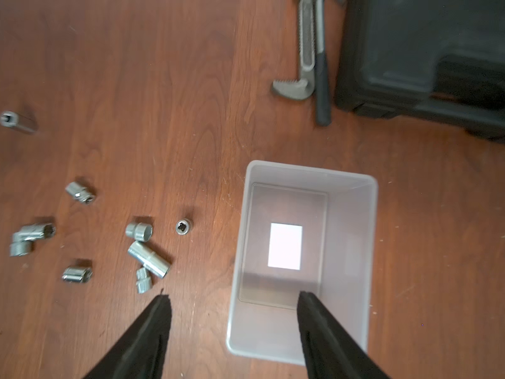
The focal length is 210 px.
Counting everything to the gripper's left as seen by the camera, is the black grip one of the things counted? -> no
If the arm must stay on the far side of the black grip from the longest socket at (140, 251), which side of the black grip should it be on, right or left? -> right
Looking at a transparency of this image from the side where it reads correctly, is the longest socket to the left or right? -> left
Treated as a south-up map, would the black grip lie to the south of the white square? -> yes
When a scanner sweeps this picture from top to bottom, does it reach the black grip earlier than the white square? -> yes
